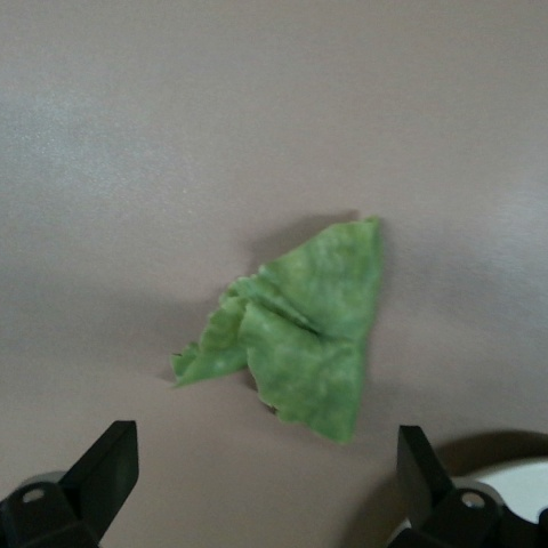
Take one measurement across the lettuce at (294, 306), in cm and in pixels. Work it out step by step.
Actual size: about 9.2 cm
Edges: (261, 399), (322, 230)
Size in the image = sqrt((322 - 261)^2 + (399 - 230)^2) = 180 px
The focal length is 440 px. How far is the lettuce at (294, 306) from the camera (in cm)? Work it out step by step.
Distance from the camera = focal length * actual size / size in the image = 440 * 9.2 / 180 = 22.5 cm
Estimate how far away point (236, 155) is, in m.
0.22
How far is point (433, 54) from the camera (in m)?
0.22
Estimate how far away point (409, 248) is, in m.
0.23
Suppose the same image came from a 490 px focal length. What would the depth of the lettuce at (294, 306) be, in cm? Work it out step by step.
Distance from the camera = focal length * actual size / size in the image = 490 * 9.2 / 180 = 25.0 cm
